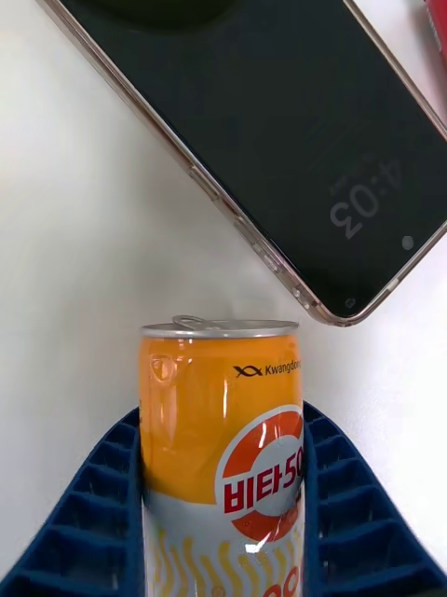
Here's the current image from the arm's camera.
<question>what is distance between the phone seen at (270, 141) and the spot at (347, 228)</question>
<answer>0.036m.</answer>
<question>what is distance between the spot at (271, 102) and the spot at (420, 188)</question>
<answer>0.058m.</answer>
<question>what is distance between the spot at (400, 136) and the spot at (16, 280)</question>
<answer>0.144m.</answer>
